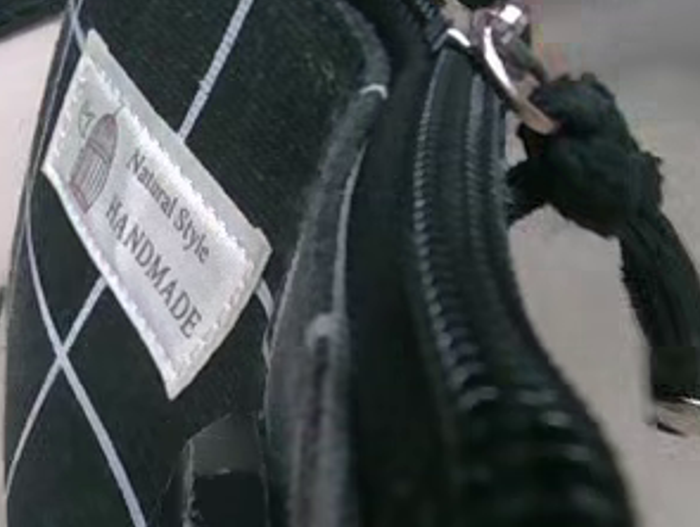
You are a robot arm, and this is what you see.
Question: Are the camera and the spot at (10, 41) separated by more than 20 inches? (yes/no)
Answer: no

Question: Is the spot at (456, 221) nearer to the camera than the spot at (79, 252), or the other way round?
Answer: the spot at (456, 221)

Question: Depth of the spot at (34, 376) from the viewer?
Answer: 6.3 inches

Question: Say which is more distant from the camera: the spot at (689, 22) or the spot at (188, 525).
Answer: the spot at (689, 22)

